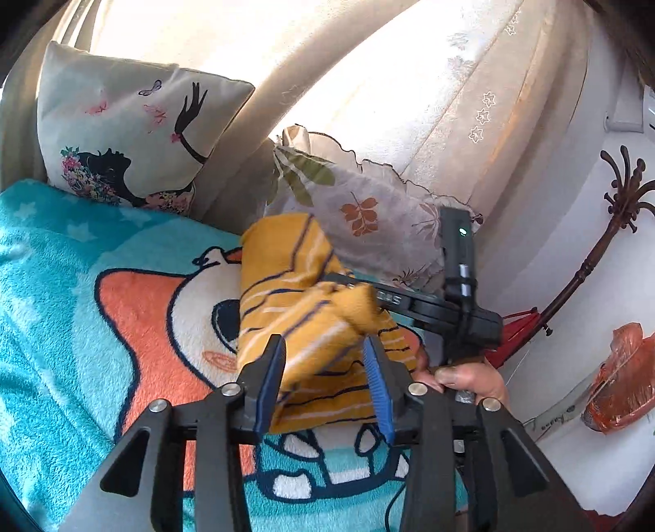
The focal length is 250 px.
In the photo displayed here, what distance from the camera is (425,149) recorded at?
1.486 feet

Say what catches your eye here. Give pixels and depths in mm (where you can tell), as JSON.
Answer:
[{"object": "orange bag", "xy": [622, 381]}, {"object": "leaf-print pillow", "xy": [368, 213], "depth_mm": 433}, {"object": "sweater", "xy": [294, 295]}, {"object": "dark coat stand", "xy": [589, 262]}]

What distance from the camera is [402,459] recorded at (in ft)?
0.828

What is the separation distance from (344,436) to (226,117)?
1.359ft

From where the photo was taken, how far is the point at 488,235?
0.585 metres

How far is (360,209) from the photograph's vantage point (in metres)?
0.426

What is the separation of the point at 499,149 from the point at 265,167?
53.8 cm

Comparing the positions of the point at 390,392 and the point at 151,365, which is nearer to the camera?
the point at 390,392

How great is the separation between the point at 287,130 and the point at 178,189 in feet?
0.636

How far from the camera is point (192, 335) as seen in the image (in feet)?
0.821

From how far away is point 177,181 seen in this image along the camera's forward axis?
31.4 centimetres

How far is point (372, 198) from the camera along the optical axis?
16.49 inches

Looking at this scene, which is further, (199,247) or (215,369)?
(199,247)

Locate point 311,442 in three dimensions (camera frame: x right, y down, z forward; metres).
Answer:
(-0.014, 0.181, 0.227)

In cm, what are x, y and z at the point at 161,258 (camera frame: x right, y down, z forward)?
(-23.1, -2.3, 30.2)

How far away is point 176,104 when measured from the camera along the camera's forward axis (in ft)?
0.683

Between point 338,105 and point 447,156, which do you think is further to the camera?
point 447,156

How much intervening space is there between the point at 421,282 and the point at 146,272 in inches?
24.49
